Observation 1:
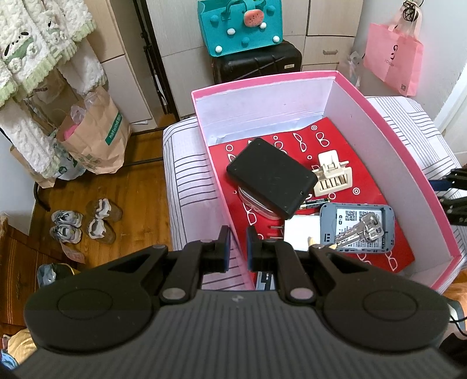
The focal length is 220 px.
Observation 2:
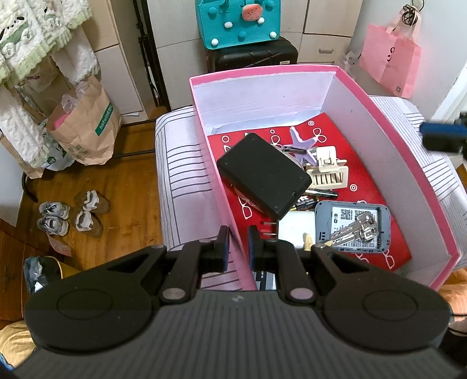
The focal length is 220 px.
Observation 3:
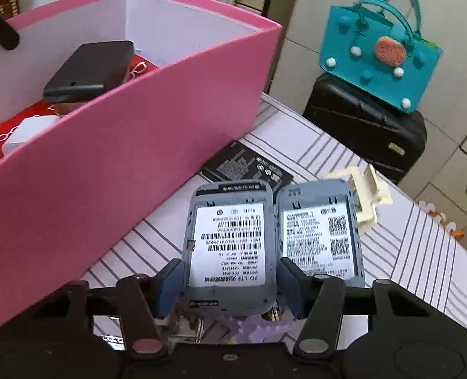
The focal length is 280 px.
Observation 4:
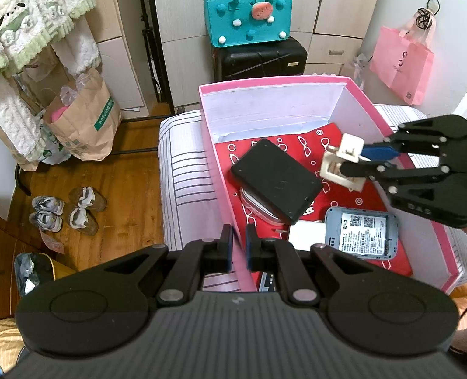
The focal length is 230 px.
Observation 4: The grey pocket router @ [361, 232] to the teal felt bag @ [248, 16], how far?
72.7 centimeters.
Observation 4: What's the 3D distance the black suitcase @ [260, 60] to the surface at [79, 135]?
75.8 centimeters.
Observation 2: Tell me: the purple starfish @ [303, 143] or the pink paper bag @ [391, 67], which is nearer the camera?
The purple starfish.
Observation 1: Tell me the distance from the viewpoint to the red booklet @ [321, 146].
29.8 centimeters.
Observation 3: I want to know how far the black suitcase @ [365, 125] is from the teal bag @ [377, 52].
19.9 centimeters.
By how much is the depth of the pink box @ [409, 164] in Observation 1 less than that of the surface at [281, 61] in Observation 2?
57.7 centimeters.
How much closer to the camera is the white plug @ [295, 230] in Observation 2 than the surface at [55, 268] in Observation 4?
39.5 centimeters.
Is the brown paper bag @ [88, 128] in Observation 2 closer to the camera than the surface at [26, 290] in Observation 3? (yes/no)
No.
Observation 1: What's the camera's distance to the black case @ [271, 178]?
23.2 centimeters.
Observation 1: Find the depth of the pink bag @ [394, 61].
65.9 centimeters.
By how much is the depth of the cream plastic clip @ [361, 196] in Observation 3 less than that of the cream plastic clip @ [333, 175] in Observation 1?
3.4 centimeters.
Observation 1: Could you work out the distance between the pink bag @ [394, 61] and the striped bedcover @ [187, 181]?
99.4 centimeters.
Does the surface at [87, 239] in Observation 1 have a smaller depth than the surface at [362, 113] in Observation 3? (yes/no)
No.
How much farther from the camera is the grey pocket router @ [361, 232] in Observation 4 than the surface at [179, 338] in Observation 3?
8.6 centimeters.
